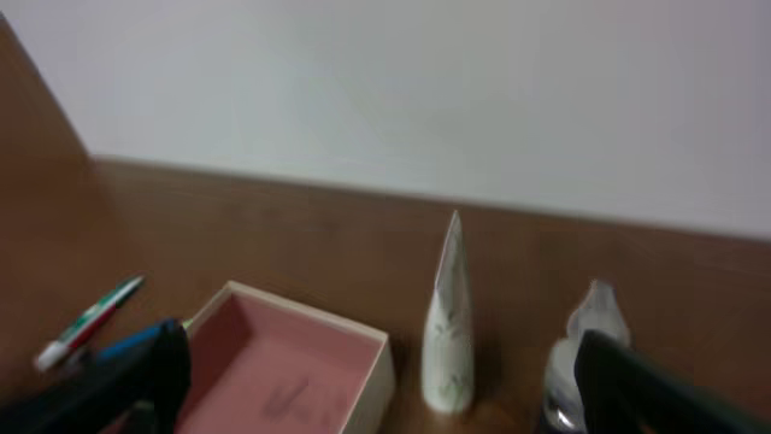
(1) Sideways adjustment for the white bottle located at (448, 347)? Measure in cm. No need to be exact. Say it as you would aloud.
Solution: five centimetres to the right
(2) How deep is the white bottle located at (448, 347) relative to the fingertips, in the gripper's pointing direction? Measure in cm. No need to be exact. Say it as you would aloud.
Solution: fifteen centimetres
